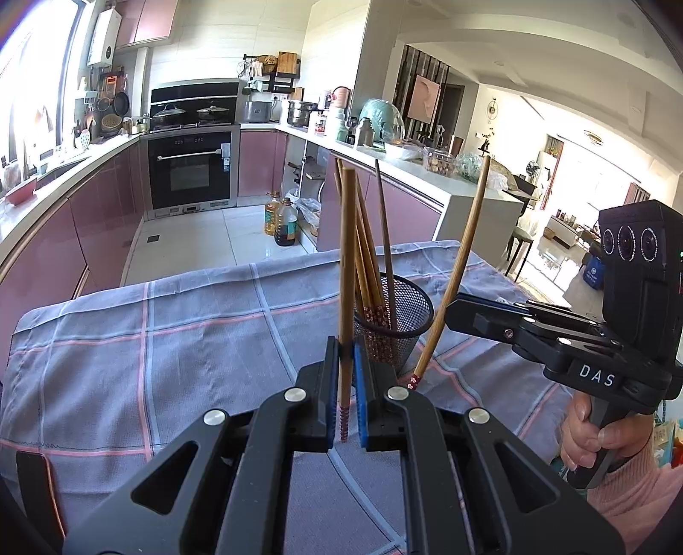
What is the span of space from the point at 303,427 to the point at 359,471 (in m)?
0.176

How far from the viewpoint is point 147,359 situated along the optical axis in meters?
0.224

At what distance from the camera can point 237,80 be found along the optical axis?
1868mm

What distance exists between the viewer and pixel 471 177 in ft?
3.409

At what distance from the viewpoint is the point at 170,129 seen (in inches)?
61.70

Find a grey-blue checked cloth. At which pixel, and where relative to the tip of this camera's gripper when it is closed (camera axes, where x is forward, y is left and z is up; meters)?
[170, 333], offset (0.132, 0.210, -0.035)

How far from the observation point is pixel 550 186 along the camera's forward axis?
439.5cm

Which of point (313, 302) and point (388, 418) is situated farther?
point (313, 302)

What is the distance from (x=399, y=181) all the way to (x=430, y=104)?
3.223 meters

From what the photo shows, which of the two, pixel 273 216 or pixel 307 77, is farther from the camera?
pixel 307 77

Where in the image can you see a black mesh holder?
(413, 315)

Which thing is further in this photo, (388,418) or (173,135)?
(173,135)

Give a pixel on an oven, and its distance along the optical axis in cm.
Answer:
(192,170), 185.0 cm

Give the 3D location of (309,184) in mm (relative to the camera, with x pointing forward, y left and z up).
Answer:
(1722, 236, 631)

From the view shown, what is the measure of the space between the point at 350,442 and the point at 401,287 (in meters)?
0.167

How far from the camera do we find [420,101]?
9.787 feet

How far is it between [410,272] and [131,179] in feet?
7.170

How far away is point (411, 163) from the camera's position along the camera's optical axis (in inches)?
41.66

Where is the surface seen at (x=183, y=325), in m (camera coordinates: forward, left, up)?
(0.277, 0.198, -0.061)

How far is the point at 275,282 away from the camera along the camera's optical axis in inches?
14.78
